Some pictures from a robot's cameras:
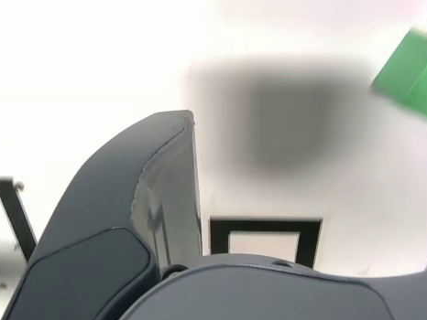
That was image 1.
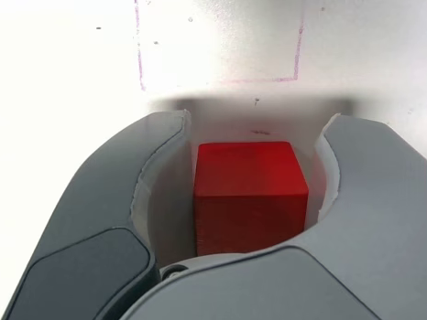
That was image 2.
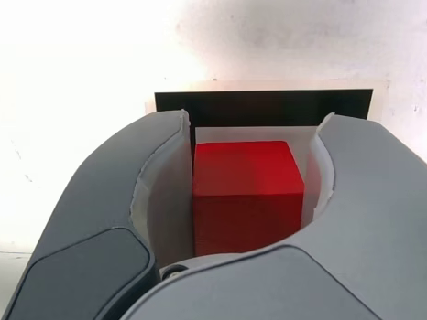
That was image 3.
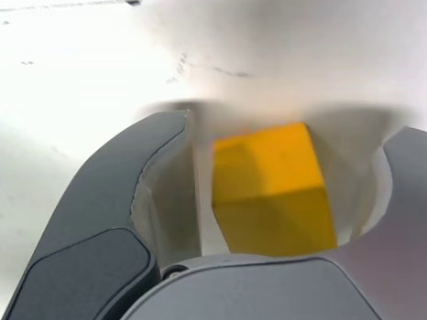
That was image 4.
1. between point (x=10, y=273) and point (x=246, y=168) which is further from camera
point (x=10, y=273)
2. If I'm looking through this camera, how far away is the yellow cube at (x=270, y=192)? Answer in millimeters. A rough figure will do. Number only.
124
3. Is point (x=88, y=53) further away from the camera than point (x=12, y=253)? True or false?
false
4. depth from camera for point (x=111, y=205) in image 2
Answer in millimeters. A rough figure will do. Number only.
81
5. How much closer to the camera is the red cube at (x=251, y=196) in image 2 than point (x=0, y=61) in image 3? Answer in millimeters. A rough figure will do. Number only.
32
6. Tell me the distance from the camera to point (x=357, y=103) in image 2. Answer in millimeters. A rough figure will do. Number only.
149
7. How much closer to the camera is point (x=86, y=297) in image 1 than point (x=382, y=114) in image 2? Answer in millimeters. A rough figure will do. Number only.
88
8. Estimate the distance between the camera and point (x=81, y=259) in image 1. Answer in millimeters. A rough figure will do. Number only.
69
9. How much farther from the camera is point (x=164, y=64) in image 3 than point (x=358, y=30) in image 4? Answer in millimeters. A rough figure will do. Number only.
29
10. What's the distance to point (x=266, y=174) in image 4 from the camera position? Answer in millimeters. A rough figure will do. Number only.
130
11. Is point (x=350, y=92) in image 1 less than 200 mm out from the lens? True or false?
false
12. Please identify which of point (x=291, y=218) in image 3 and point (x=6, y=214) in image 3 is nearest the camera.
point (x=291, y=218) in image 3
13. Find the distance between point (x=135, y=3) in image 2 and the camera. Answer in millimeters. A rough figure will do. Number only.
129
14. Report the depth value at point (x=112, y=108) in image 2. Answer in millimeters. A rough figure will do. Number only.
152
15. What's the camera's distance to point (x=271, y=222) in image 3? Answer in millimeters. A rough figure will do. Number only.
133
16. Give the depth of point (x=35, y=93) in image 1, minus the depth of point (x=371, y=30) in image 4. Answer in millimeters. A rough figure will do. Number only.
130
